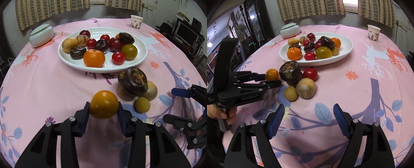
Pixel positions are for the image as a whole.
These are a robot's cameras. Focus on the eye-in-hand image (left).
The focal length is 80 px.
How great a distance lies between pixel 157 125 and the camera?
0.199ft

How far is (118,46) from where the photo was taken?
7.51 inches

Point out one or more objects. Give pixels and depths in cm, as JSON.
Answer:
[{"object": "white lidded jar", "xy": [41, 35], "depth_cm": 23.5}, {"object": "white plate", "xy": [141, 44], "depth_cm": 21.7}, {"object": "pink tablecloth", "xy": [42, 85], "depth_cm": 15.5}, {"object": "paper cup", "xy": [136, 22], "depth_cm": 31.9}, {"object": "dark brown fruit", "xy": [133, 80], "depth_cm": 10.3}, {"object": "small yellow fruit", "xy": [142, 104], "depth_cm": 12.0}]

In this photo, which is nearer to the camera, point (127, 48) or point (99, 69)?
point (99, 69)

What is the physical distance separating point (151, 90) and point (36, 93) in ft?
0.782

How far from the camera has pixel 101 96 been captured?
98 millimetres

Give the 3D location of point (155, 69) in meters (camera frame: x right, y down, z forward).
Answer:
(0.144, -0.039, 0.194)

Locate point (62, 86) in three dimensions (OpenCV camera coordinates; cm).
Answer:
(-8.5, 0.6, 15.6)

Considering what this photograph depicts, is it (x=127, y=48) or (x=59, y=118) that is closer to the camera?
(x=59, y=118)

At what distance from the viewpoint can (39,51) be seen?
236 millimetres

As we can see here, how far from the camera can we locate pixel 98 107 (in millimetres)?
94

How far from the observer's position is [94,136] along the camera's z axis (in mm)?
109

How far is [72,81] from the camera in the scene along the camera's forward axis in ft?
0.538

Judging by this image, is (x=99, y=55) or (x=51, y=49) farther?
(x=51, y=49)

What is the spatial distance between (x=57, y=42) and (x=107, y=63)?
233mm

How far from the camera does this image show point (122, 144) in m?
0.100

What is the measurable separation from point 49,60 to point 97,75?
0.163 meters

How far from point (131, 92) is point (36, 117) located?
18.1 centimetres
